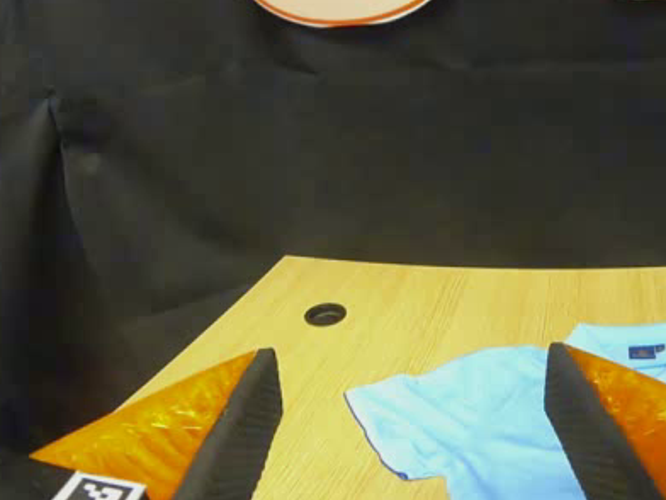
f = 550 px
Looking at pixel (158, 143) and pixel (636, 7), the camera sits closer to pixel (636, 7).
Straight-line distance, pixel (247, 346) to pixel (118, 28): 48.0 cm.
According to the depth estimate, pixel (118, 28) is 60.7 cm from the camera.
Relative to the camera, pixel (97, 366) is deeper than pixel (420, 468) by 34.7 cm.
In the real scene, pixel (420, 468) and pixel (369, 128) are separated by 43.2 cm, point to point.
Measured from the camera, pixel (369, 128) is 63.3 cm away.
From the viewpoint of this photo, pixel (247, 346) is 66.5 cm away.
